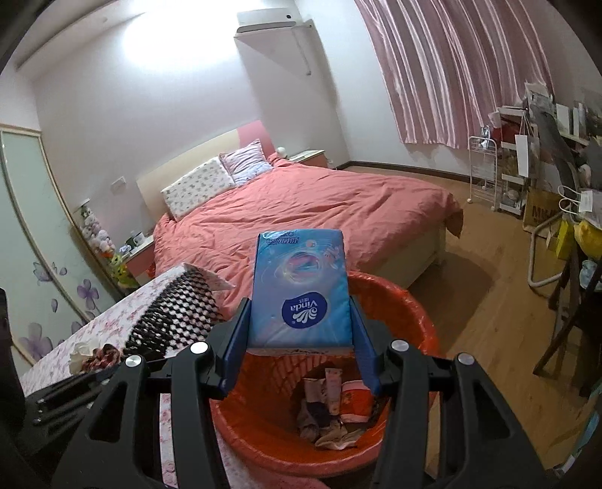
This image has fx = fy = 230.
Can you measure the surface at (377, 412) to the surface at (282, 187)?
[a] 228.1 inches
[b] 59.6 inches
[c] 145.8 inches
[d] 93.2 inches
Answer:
b
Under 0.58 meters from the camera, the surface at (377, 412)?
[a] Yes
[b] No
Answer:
a
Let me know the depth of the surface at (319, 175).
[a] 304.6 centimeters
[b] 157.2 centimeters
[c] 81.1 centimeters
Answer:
b
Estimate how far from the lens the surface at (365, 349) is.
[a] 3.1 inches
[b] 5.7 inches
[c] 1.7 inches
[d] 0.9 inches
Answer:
a
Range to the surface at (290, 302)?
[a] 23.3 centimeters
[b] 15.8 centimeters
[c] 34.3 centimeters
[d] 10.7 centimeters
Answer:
d
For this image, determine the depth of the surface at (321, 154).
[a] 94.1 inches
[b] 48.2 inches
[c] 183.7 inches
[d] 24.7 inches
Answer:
a
